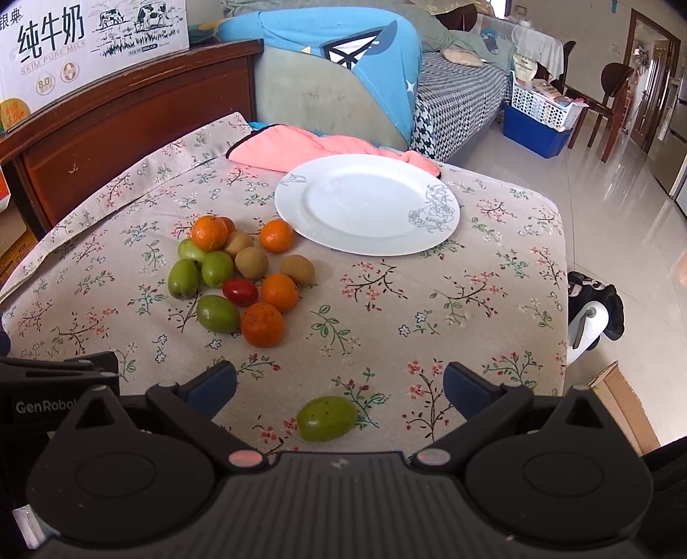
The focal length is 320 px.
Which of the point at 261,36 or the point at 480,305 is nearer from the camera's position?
the point at 480,305

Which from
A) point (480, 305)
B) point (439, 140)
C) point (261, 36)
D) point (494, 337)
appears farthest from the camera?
point (439, 140)

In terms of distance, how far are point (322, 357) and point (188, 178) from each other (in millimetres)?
343

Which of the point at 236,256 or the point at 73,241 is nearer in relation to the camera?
the point at 236,256

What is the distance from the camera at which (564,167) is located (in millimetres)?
1342

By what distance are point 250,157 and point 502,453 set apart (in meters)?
0.443

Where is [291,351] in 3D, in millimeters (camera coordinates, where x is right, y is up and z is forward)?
(-34, -45, 226)

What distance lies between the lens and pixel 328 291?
26.4cm

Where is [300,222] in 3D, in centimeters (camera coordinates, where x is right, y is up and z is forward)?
(-3.7, 6.5, 30.5)

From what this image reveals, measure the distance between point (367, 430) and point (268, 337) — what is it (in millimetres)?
92

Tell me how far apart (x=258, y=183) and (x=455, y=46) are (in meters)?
1.726

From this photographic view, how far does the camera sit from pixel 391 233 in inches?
12.36

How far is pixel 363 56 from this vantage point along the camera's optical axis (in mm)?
404

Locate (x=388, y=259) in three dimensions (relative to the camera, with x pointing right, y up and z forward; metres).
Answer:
(0.045, 0.028, 0.291)

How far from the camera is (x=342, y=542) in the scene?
3.6 cm

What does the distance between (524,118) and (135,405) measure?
6.295ft

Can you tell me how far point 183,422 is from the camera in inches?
2.59

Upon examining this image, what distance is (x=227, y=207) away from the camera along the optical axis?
13.62 inches

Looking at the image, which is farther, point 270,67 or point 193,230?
point 270,67

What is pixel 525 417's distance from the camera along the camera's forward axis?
0.073 metres

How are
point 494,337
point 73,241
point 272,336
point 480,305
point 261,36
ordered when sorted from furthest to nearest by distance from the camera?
1. point 261,36
2. point 73,241
3. point 480,305
4. point 494,337
5. point 272,336

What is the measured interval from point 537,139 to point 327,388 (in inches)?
71.63

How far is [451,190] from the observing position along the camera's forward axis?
0.393 meters
